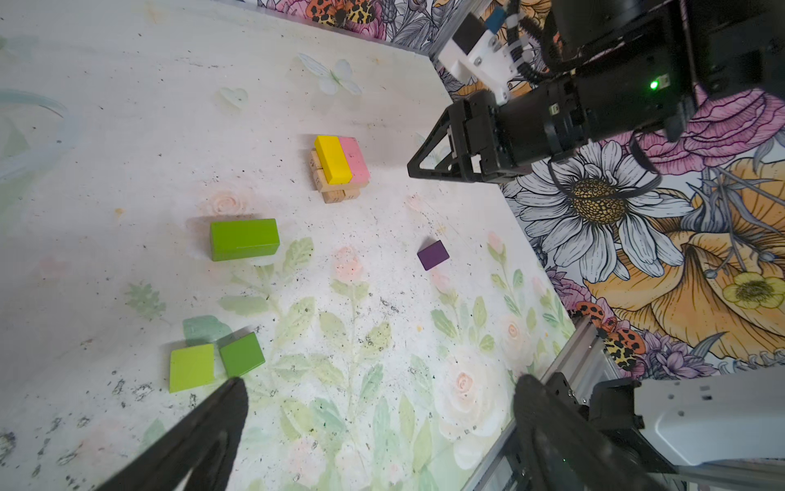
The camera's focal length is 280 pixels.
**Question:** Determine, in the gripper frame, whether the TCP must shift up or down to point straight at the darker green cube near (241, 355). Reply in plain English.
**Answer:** To aim directly at the darker green cube near (241, 355), the end effector must shift, in its own frame, down.

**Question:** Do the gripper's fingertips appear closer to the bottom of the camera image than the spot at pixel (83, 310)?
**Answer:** Yes.

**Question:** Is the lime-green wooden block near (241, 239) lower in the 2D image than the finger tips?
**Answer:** No.

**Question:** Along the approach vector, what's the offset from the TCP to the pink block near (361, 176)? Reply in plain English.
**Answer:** 30.5 cm ahead.

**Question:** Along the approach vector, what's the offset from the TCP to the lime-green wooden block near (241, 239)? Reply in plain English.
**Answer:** 18.2 cm ahead.

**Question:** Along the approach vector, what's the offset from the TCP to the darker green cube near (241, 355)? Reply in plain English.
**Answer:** 11.7 cm ahead.

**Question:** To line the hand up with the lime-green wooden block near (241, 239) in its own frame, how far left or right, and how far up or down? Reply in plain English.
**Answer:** Shift 13.6 cm to the left and 3.7 cm down.

